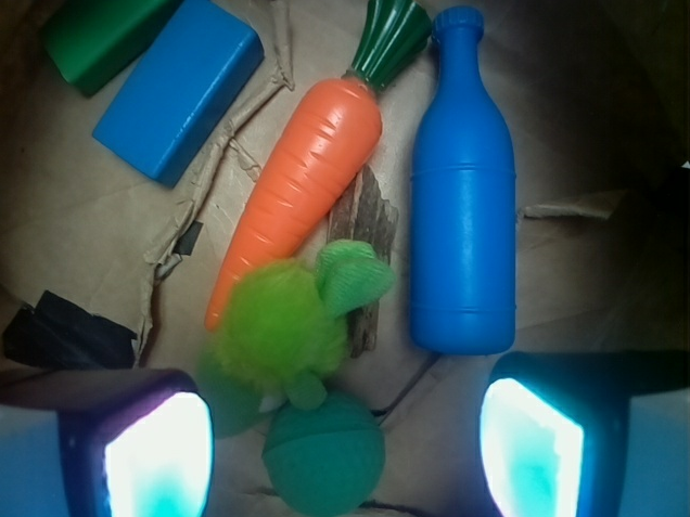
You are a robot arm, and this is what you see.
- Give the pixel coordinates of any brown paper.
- (97, 248)
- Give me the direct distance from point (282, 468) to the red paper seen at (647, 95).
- not in the image
